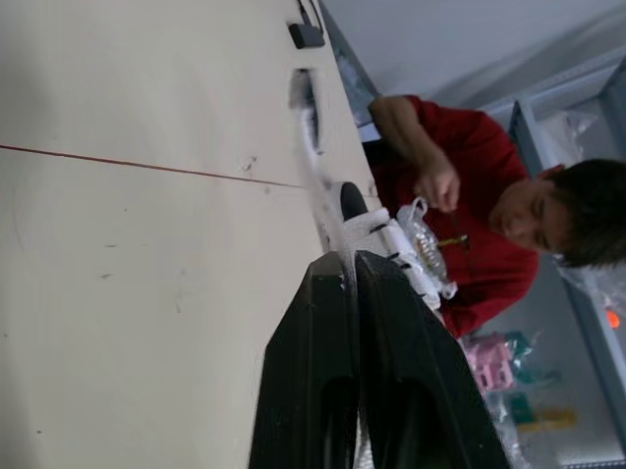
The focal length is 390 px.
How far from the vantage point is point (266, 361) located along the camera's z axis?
65mm

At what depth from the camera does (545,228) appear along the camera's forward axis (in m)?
0.759

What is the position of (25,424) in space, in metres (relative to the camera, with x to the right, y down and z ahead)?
(-0.081, 0.053, 0.107)

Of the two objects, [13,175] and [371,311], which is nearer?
[371,311]

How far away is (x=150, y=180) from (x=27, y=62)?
2.44 inches

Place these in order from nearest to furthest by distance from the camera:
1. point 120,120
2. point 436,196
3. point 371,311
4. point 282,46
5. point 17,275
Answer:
point 371,311, point 17,275, point 120,120, point 282,46, point 436,196

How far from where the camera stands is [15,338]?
0.367 feet

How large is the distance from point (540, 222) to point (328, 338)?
2.739 feet

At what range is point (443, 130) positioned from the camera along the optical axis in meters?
0.907

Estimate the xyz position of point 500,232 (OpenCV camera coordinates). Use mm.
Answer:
(405, -5, 828)

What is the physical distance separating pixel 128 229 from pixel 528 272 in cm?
92.4

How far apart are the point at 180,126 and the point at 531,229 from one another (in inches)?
30.15

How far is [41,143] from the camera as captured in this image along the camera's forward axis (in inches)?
5.41

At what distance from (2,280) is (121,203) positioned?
0.055m

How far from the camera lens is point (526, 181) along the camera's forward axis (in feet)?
2.629

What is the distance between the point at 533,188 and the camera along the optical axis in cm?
77.7

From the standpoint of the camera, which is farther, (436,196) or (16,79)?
(436,196)

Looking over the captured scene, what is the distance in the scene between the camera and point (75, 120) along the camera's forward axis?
0.152 metres

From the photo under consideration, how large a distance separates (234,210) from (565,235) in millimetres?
739

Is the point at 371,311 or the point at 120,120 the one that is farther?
the point at 120,120

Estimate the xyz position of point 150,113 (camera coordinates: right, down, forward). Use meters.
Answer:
(-0.081, -0.061, 0.193)

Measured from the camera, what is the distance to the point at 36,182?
0.132m

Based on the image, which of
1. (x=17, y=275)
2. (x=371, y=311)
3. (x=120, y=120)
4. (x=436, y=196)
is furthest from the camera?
(x=436, y=196)
